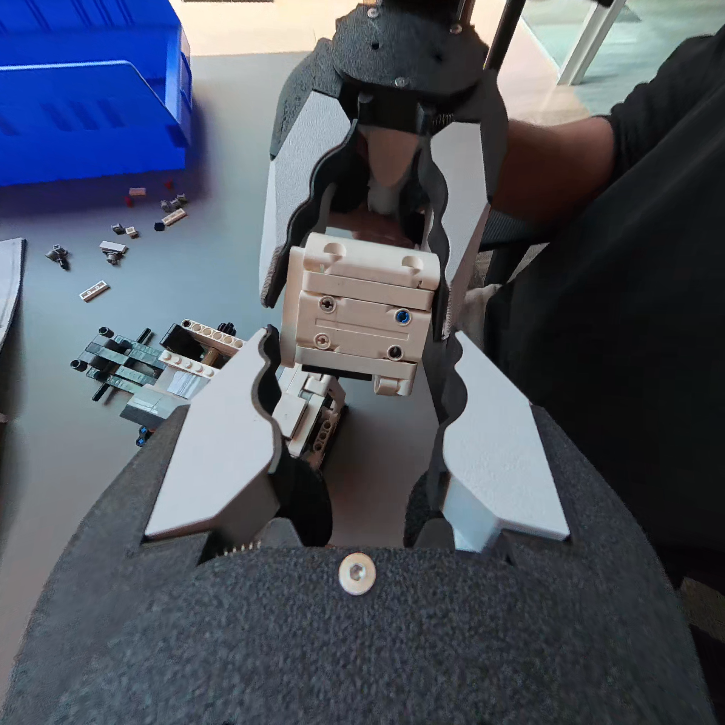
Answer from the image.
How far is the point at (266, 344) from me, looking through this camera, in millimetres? 119 millimeters from the camera.
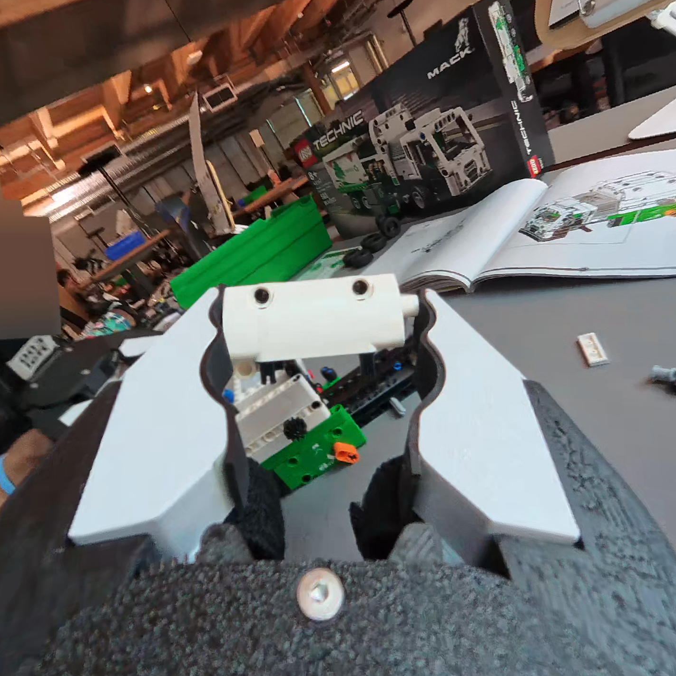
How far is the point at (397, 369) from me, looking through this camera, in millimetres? 257 millimeters from the camera.
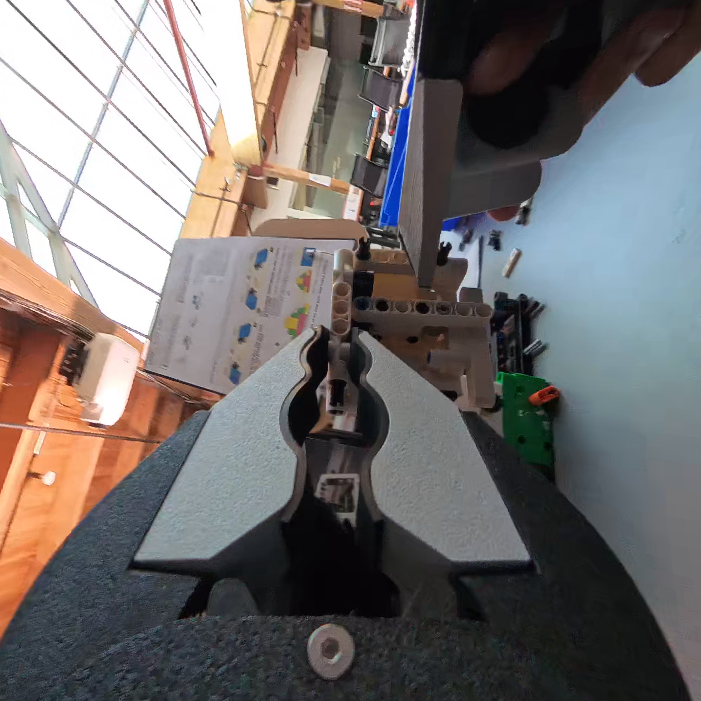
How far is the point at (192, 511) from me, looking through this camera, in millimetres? 69 millimeters from the camera.
